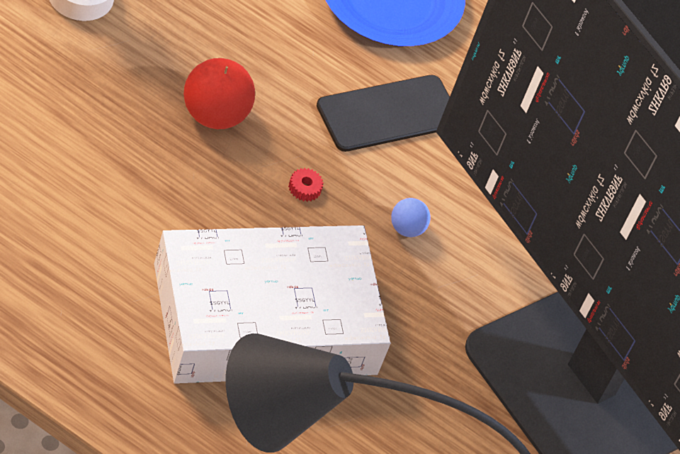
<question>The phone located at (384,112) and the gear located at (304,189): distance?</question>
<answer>Approximately 16 centimetres.</answer>
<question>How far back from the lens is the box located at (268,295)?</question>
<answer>I'd estimate 263 centimetres.</answer>
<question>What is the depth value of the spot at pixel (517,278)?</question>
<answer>About 279 centimetres from the camera.</answer>
